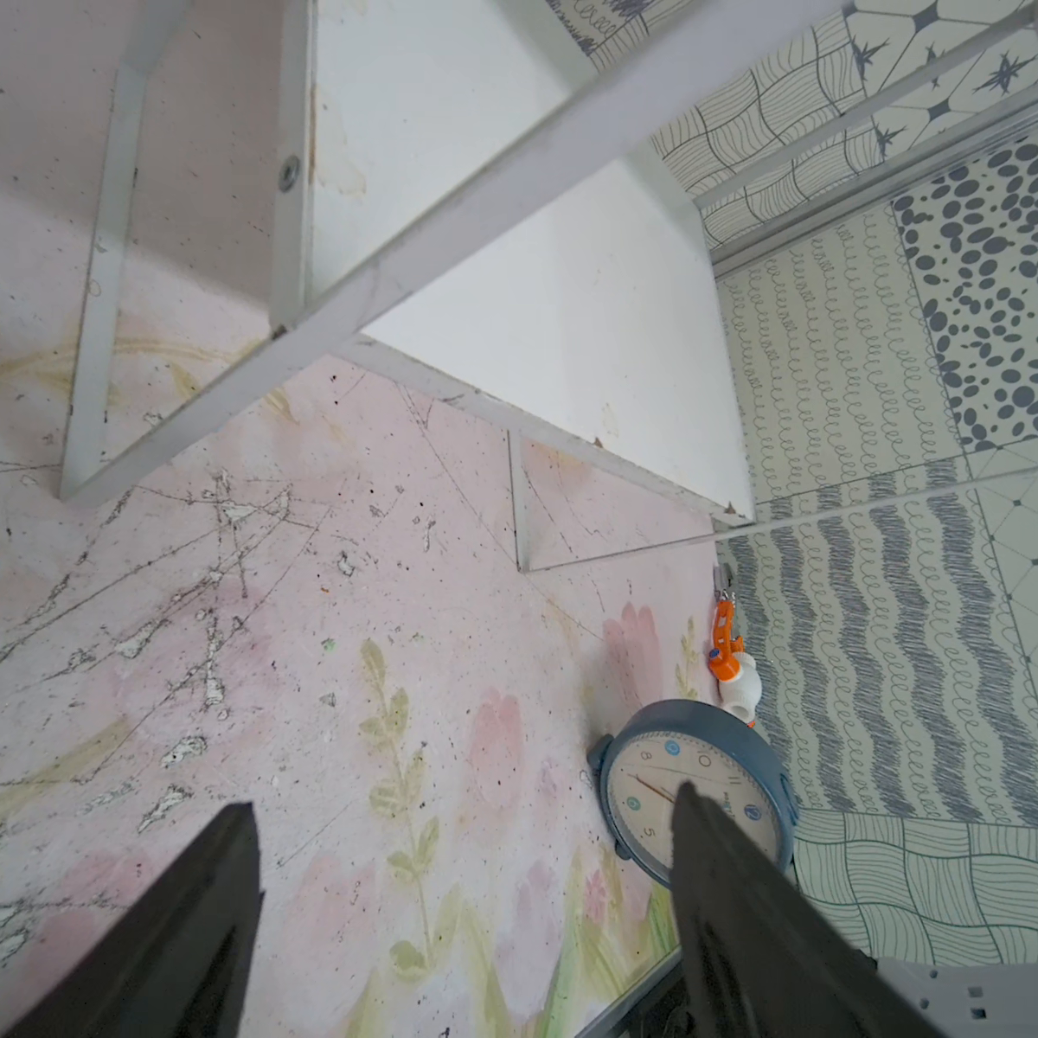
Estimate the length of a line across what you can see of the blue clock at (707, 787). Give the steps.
Real size ~ 12.9 cm
Edges: (604, 814), (783, 769)
Size in the image = sqrt((783 - 604)**2 + (814 - 769)**2) = 185 px
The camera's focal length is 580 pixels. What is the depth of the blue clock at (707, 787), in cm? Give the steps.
Depth = focal length * real size / size in the image = 580 * 12.9 / 185 = 40.4 cm
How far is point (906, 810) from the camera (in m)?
0.639
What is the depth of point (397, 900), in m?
0.291
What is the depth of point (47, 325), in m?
0.229
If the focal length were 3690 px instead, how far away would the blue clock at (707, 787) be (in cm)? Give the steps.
Depth = focal length * real size / size in the image = 3690 * 12.9 / 185 = 257.3 cm
